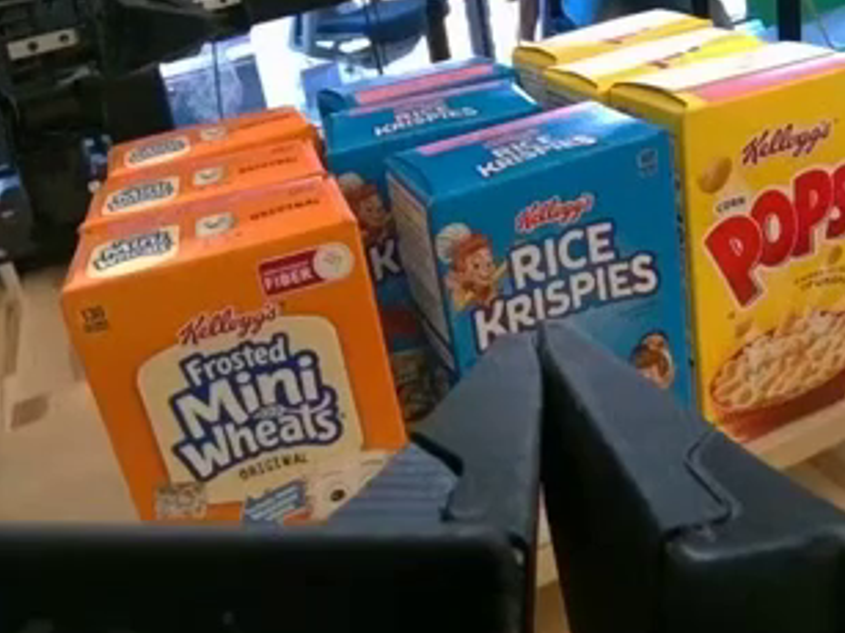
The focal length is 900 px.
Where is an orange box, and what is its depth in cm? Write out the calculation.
Location: (177, 183)
Edge pixels: (92, 205), (314, 151)
Size in pixels = sqrt((314 - 92)**2 + (205 - 151)**2) = 228 px
Actual size ~ 6.7 cm
Depth = focal length * actual size / size in pixels = 900 * 6.7 / 228 = 26.4 cm
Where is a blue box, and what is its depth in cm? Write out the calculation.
Location: (538, 227)
Edge pixels: (408, 275), (677, 252)
Size in pixels = sqrt((677 - 408)**2 + (275 - 252)**2) = 270 px
Actual size ~ 7.7 cm
Depth = focal length * actual size / size in pixels = 900 * 7.7 / 270 = 25.7 cm
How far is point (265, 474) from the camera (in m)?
0.233
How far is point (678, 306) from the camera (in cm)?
26.4
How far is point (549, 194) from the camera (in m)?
0.238
